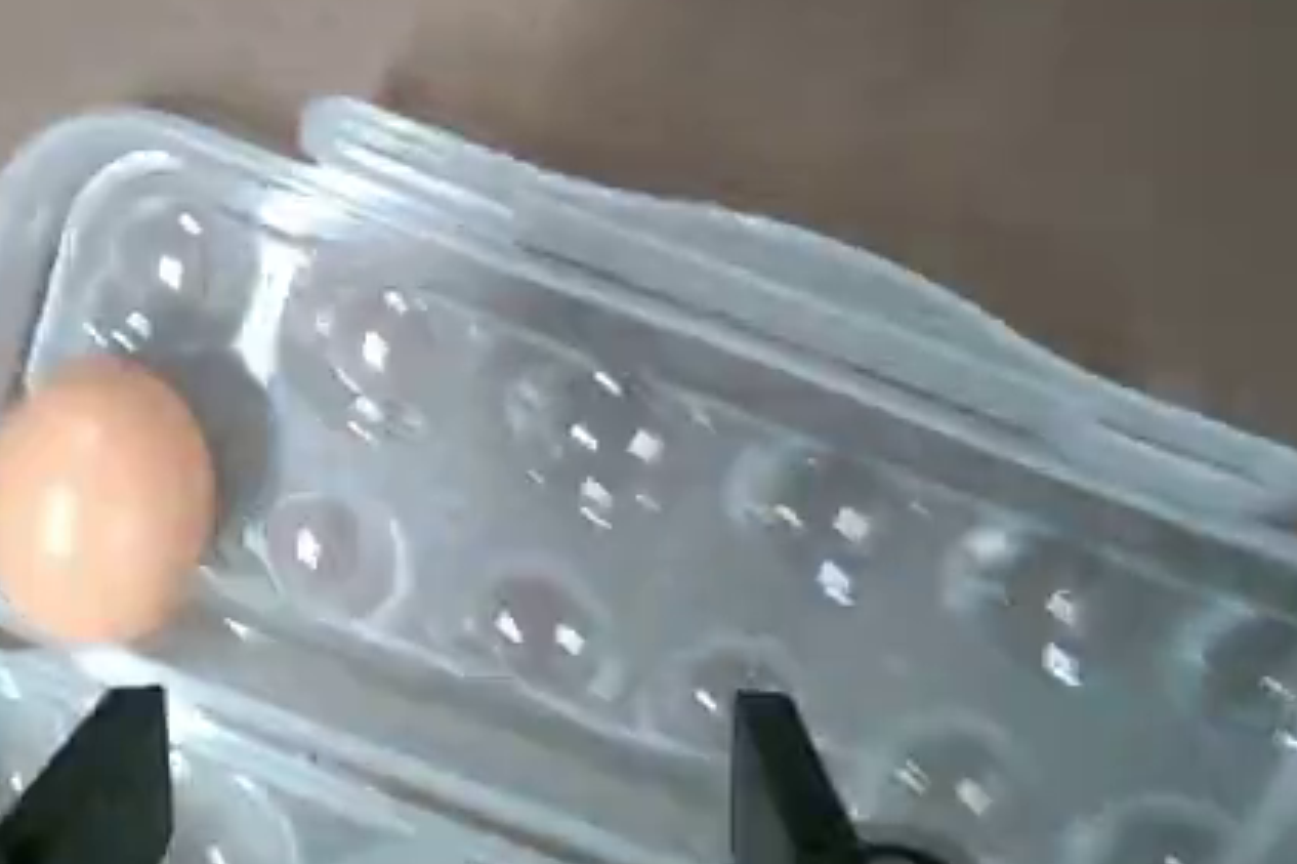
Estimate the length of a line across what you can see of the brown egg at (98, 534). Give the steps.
True size ~ 5.3 cm
Opposite edges: (98, 358), (98, 641)
Apparent size = 641 - 358 = 283 px
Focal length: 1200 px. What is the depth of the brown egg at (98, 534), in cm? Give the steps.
Distance from the camera = focal length * true size / apparent size = 1200 * 5.3 / 283 = 22.5 cm
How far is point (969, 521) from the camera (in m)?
0.242
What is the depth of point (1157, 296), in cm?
23.3
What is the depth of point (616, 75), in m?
0.235
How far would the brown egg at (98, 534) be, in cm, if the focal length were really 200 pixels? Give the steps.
Distance from the camera = focal length * true size / apparent size = 200 * 5.3 / 283 = 3.7 cm
